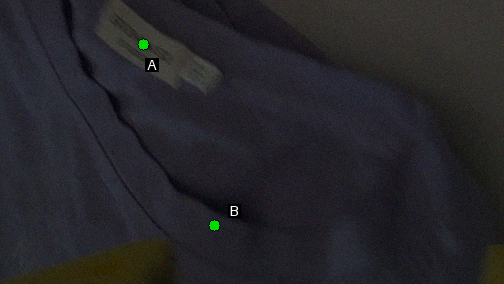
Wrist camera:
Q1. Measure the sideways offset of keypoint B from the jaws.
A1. 4 centimeters left

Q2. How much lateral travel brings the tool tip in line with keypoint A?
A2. 7 centimeters left

